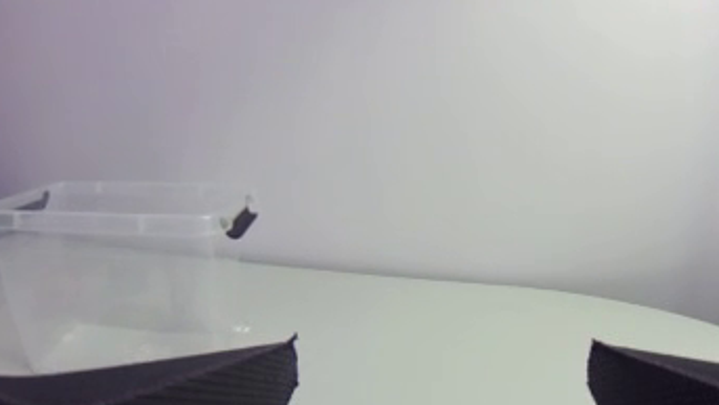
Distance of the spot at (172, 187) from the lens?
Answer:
54.2cm, roughly.
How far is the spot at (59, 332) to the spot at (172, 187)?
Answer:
Looks like 21.6cm.
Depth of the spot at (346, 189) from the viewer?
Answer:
It's roughly 80.6cm from the lens.
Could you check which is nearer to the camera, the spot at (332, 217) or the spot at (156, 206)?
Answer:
The spot at (156, 206) is in front.
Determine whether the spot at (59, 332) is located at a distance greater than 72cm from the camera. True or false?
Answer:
false
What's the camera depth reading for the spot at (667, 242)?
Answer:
About 72.0cm.
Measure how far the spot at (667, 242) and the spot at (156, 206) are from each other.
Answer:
roughly 81.3cm
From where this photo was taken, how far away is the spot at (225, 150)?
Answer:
Maybe 83.2cm.
